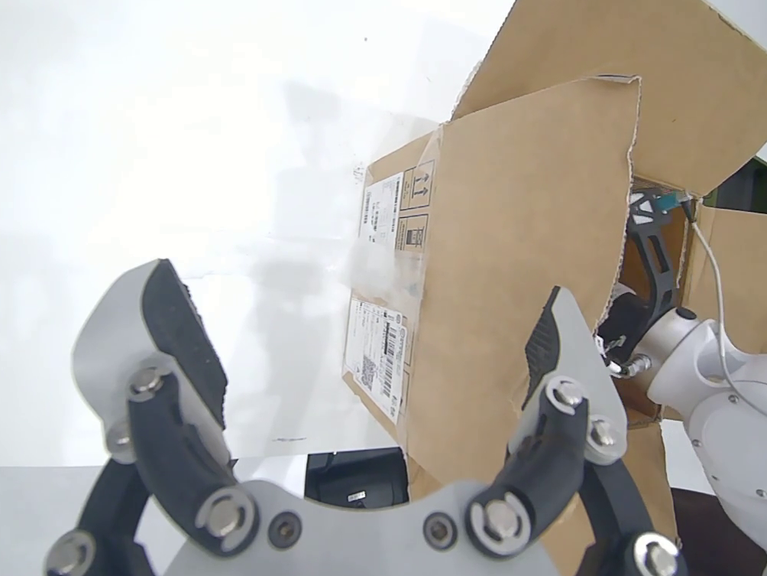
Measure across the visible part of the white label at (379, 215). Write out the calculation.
Real span ≈ 6.1 cm
Edge pixels: (376, 243), (384, 179)
Span in pixels = √((384 − 376)² + (243 − 179)²) = 64 px
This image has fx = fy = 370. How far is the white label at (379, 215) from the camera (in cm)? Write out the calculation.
Depth = focal length × real span / span in pixels = 370 × 6.1 / 64 = 35.3 cm
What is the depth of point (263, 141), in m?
0.36
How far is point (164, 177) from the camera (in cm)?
33.2
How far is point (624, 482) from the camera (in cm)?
7.7
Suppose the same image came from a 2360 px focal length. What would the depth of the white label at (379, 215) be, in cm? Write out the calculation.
Depth = focal length × real span / span in pixels = 2360 × 6.1 / 64 = 224.9 cm
